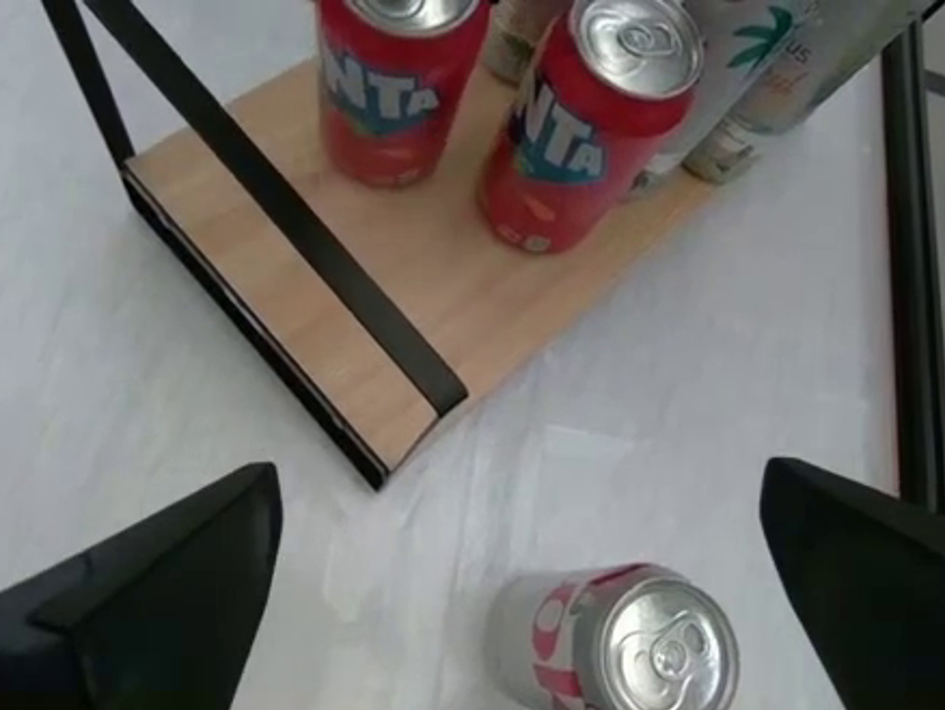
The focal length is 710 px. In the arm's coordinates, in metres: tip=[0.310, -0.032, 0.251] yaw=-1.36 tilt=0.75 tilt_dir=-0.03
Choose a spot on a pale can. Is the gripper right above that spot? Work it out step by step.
Pale can: at (624, 657)
Where the gripper would land: (360, 612)
Error right in the picture ≈ 0.082 m
Error up in the picture ≈ -0.021 m
Picture right, in the arm's axes = (cos(yaw), sin(yaw)) = (cos(-1.36), sin(-1.36)) = (0.209, -0.978)
Picture up, in the arm's axes = (-sin(yaw), cos(yaw)) = (0.978, 0.209)
Move = error right · picture right + error up · picture up = 0.082 · (0.209, -0.978) + (-0.021) · (0.978, 0.209) = (-0.003, -0.085) m
Goal = tip + move = (0.310, -0.032) + (-0.003, -0.085) = (0.307, -0.117) m
Length of the move = √((-0.003)² + (-0.085)²) = 0.085 m
Lined up (within 0.02 m)? 0.085 ≥ 0.02, so no
